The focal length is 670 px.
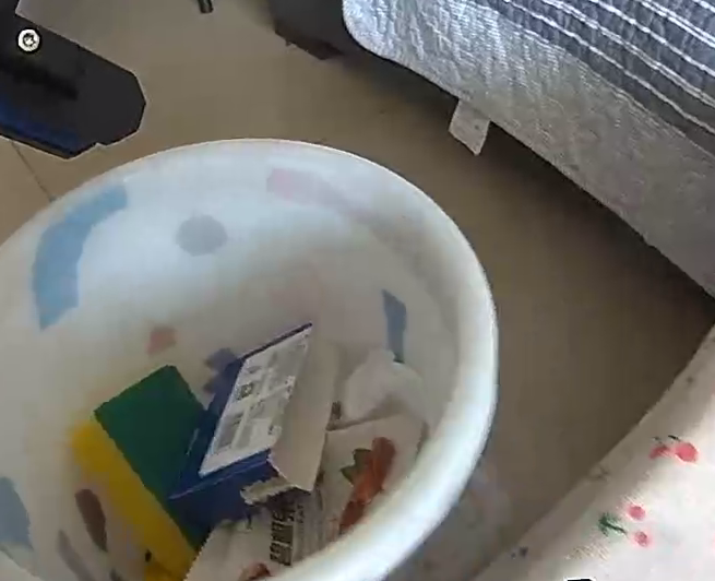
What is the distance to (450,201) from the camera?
67.4 cm

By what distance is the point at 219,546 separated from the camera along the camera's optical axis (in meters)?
0.252

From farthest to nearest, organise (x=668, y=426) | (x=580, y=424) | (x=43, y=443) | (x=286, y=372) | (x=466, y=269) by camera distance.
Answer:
(x=580, y=424) → (x=286, y=372) → (x=43, y=443) → (x=466, y=269) → (x=668, y=426)

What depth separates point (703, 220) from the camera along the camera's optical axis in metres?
0.460

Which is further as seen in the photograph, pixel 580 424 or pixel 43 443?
pixel 580 424

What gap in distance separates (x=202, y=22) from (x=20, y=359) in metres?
0.875

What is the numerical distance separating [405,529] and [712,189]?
1.314ft

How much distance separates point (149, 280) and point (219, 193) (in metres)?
0.052

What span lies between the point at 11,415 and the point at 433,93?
681 mm

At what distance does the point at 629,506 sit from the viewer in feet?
0.501

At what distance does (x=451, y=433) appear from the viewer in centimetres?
16.9

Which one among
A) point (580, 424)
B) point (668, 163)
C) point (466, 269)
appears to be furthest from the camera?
point (580, 424)

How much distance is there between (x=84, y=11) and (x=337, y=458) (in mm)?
1102

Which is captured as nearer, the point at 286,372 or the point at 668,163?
the point at 286,372

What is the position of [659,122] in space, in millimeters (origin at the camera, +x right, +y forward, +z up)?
(218, 451, 131)

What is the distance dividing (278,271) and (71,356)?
0.096 metres

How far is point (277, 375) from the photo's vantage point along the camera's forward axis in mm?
287

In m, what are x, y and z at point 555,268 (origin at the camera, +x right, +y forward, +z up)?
(0.183, 0.611, 0.025)

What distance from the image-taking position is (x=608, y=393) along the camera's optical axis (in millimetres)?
524

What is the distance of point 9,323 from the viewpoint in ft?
0.748

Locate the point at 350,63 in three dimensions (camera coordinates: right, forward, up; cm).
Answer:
(-0.9, 85.8, 30.2)

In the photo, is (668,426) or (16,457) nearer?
(668,426)

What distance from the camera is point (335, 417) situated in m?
0.283
